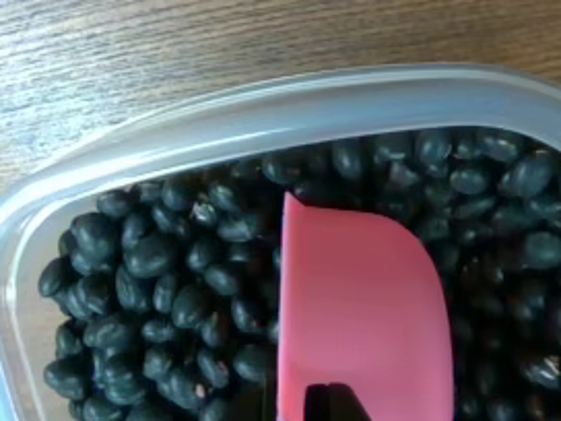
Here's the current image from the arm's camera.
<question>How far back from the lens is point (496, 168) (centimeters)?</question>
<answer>14.4 cm.</answer>
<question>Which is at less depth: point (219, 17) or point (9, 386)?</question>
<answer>Point (9, 386).</answer>
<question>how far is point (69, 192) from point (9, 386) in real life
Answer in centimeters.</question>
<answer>5.4 cm.</answer>
